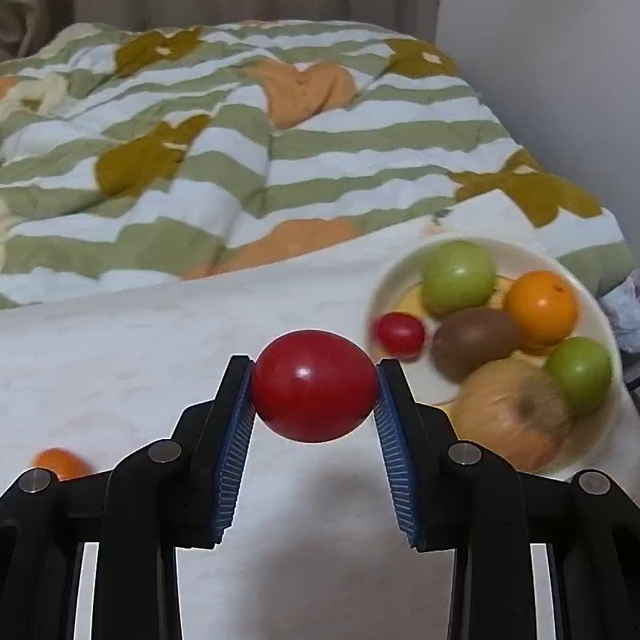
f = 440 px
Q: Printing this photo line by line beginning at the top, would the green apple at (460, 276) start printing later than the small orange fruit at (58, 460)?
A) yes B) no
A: B)
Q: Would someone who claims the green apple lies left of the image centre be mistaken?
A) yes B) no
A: A)
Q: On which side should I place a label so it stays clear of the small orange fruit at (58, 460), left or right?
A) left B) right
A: B)
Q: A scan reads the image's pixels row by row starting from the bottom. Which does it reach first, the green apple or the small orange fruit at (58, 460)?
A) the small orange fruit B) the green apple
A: A)
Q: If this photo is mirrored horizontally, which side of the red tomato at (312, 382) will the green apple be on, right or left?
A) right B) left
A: B)
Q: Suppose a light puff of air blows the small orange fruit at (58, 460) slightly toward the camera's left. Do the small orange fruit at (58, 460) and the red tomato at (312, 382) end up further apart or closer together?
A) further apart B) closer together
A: A)
